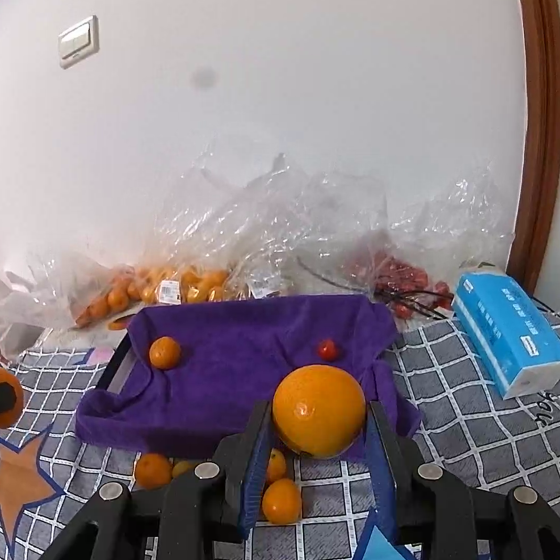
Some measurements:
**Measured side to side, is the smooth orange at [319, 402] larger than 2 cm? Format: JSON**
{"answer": true}

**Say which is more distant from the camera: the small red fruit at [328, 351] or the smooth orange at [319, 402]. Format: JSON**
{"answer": "small red fruit"}

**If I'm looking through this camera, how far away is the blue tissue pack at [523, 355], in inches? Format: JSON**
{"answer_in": 10.7}

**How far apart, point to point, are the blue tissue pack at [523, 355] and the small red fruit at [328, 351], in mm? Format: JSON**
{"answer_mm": 209}

